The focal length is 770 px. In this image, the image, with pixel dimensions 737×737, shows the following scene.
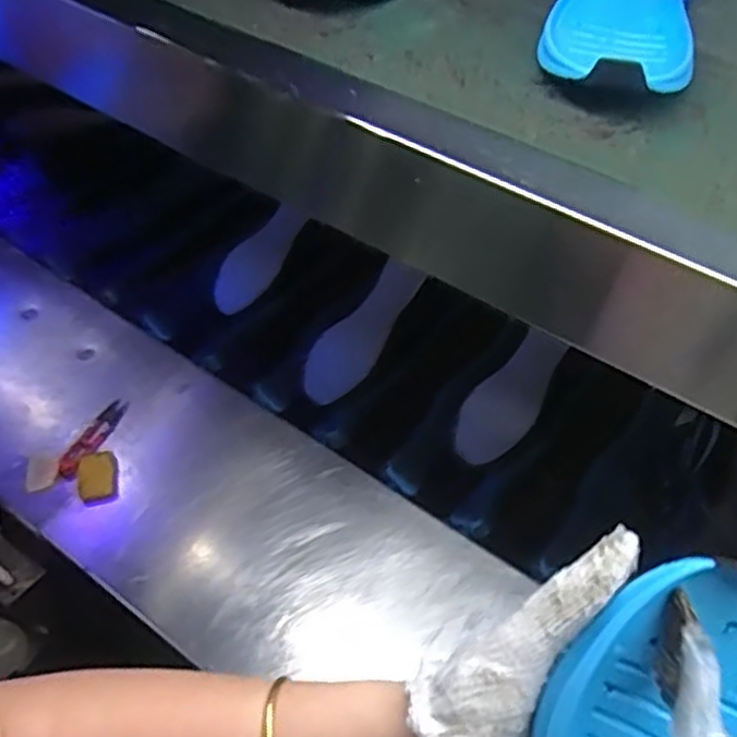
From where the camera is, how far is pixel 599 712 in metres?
0.309

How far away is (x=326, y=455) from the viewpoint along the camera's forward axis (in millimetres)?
828

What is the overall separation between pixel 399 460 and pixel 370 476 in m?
0.082

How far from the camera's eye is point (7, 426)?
0.885 m

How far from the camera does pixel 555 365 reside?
33.20 inches

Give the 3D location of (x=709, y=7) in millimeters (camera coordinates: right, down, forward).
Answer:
(249, -264, 548)

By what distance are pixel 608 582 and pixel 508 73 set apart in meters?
0.341

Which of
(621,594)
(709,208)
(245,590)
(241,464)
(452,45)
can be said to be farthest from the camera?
(241,464)

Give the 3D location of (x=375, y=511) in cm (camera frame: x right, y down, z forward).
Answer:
(0.8, 14.4, 77.8)

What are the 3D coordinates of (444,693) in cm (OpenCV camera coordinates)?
(3.1, 13.3, 31.5)

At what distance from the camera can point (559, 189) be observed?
0.413 meters

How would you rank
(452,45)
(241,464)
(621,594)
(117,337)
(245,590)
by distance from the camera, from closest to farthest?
(621,594), (452,45), (245,590), (241,464), (117,337)

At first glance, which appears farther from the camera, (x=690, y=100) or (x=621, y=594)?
(x=690, y=100)

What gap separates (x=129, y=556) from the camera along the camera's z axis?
0.770m

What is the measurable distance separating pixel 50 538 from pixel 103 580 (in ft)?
0.237

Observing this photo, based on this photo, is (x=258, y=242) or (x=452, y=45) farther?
(x=258, y=242)

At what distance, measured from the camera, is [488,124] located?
18.27 inches

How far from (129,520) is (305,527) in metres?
0.180

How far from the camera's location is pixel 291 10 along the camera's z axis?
0.562 m

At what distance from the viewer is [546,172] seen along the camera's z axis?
1.388 ft

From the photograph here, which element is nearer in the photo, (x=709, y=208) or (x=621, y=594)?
(x=621, y=594)

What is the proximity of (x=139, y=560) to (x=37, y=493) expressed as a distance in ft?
0.457

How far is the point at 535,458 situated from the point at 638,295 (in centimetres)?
21.7
